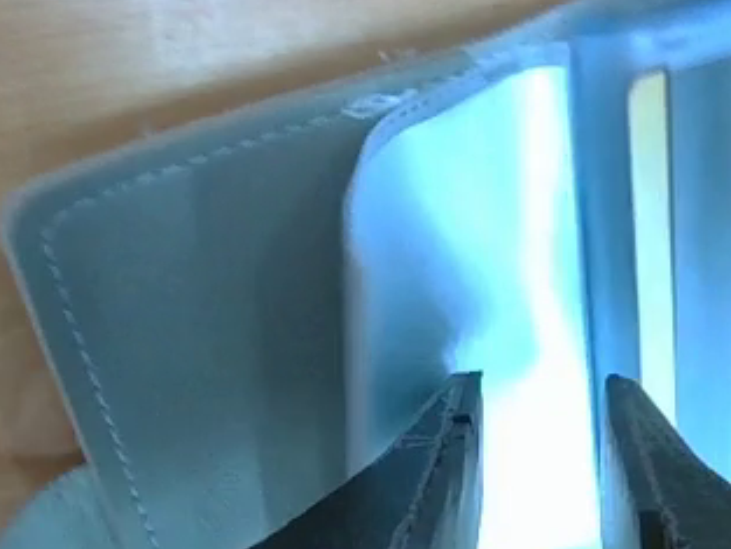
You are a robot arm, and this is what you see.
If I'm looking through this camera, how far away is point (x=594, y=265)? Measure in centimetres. 15.9
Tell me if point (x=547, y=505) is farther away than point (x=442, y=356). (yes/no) Yes.
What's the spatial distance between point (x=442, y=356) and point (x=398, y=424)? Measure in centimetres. 1.2
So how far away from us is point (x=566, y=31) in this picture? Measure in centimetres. 14.2
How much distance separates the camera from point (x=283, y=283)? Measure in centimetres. 13.7
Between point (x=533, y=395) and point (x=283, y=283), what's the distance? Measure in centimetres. 5.1
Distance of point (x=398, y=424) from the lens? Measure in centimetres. 15.0
